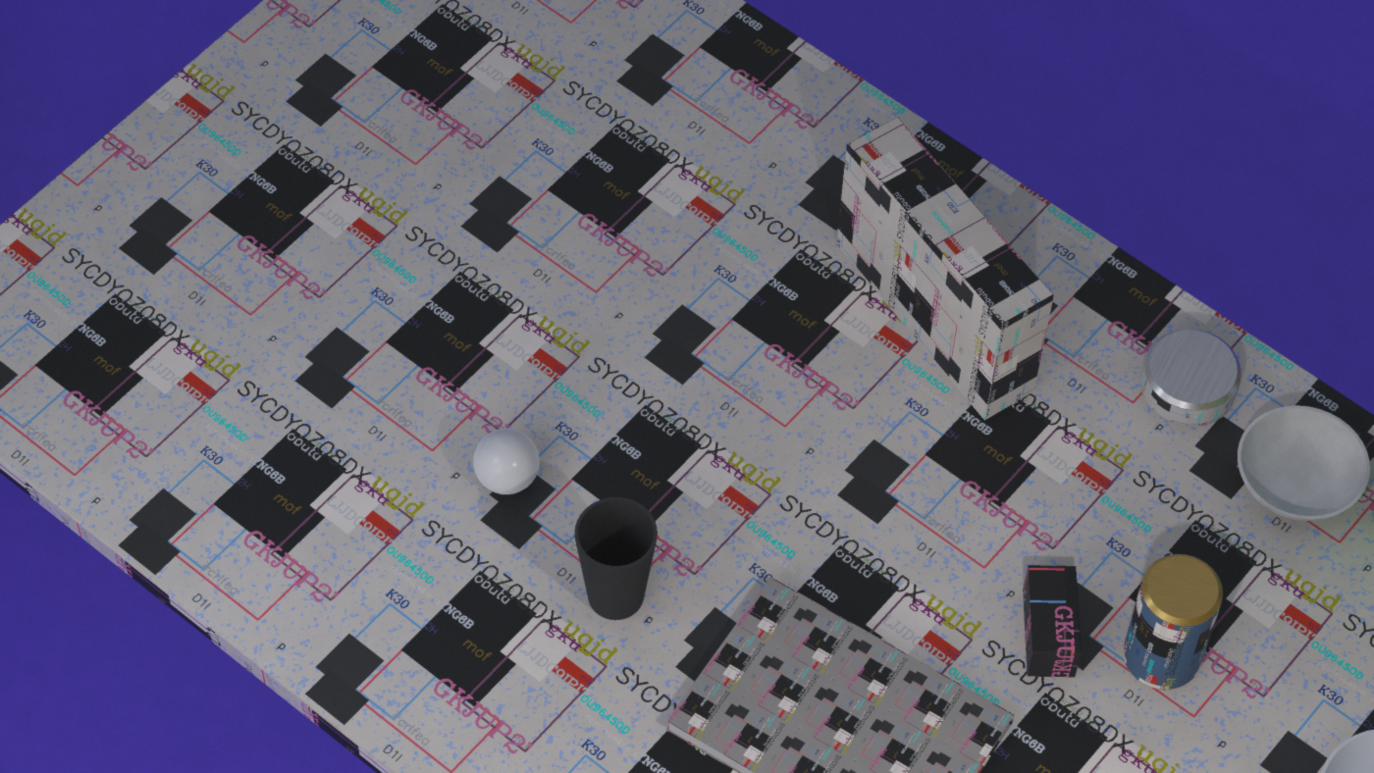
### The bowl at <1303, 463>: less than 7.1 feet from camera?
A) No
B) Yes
A

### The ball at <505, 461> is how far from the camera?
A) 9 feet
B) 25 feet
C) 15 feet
A

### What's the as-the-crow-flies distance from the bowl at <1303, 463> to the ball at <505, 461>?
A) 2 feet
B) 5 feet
A

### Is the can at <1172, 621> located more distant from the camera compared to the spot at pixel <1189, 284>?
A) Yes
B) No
B

